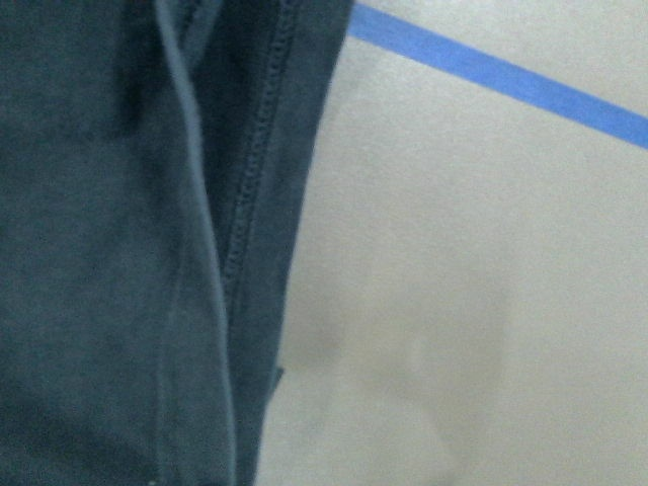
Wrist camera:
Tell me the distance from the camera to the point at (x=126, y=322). The camera is 12.9 cm from the point at (x=126, y=322).
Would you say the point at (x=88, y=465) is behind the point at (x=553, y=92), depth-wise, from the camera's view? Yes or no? No.
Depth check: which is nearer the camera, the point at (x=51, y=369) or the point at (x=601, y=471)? That's the point at (x=51, y=369).
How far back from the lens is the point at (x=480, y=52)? Maybe 15.0 cm.
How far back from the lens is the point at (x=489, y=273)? I'd estimate 15.9 cm.
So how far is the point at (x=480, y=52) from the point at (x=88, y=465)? Estimated: 17.0 cm.
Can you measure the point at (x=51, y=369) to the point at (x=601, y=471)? Around 19.4 cm.
